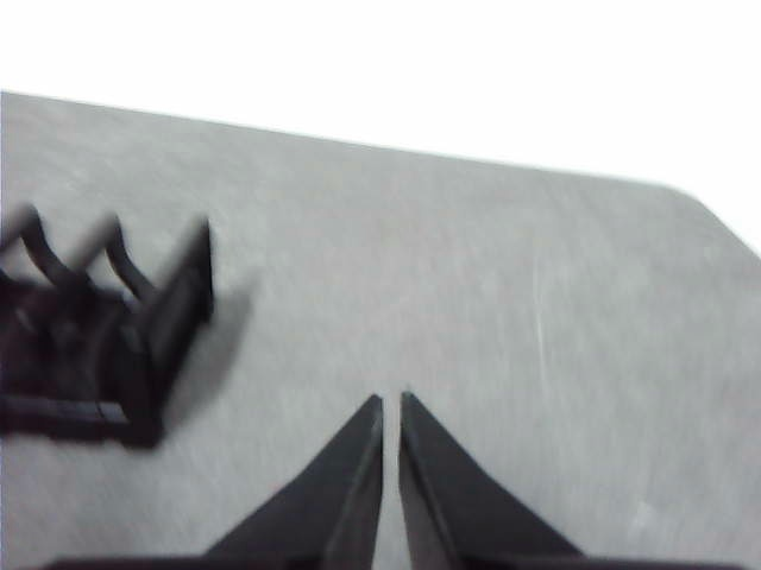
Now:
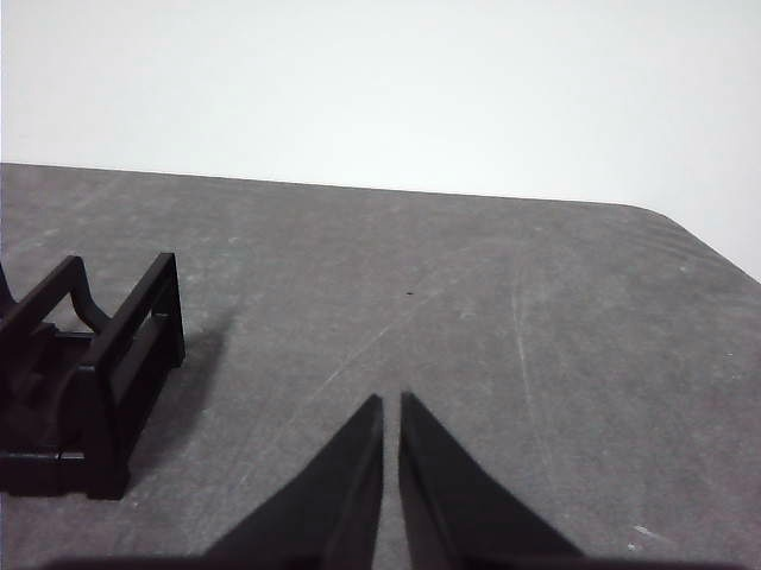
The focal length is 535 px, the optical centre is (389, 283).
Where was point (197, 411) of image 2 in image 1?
[226, 368]
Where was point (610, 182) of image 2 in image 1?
[642, 156]
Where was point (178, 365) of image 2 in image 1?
[207, 320]
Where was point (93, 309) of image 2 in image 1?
[129, 268]
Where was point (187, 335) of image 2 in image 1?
[215, 291]
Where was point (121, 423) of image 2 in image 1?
[157, 378]
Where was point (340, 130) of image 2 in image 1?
[371, 83]
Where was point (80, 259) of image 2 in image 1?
[117, 219]
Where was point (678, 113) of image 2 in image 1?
[720, 89]
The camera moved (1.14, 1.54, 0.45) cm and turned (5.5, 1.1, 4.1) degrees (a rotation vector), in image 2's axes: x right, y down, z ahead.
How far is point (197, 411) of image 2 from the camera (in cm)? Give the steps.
In image 1: (226, 368)
Lens distortion: small
Without the rotation = (226, 368) rotated by (-5.5, -1.1, -4.1) degrees = (220, 435)
Disparity in y = 435 - 411 = 24 px
Pixels from centre = 435 - 283 = 152 px
Depth = (focal length * move down - pixels from centre * move ahead) / disparity = (535 * 1.54 - 152 * 0.45) / 24 = (823.9 - 68.4) / 24 = 755.5 / 24 = 31.5 cm
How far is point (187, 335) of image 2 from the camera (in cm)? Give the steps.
In image 1: (215, 291)
Lens distortion: small
Without the rotation = (215, 291) rotated by (-5.5, -1.1, -4.1) degrees = (205, 356)
Disparity in y = 356 - 335 = 21 px
Pixels from centre = 356 - 283 = 73 px
Depth = (focal length * move down - pixels from centre * move ahead) / disparity = (535 * 1.54 - 73 * 0.45) / 21 = (823.9 - 32.85) / 21 = 791.05 / 21 = 37.7 cm
